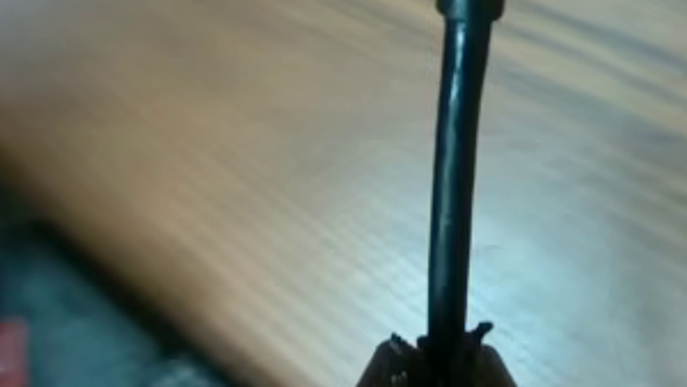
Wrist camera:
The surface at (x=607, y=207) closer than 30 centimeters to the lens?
yes
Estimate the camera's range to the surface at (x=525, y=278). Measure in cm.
23.6 centimeters
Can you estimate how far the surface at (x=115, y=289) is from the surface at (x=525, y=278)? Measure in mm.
168 millimeters
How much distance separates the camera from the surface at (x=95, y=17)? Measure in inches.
11.7 inches
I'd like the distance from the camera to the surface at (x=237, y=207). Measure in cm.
28.8 centimeters
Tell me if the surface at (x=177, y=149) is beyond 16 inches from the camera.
no
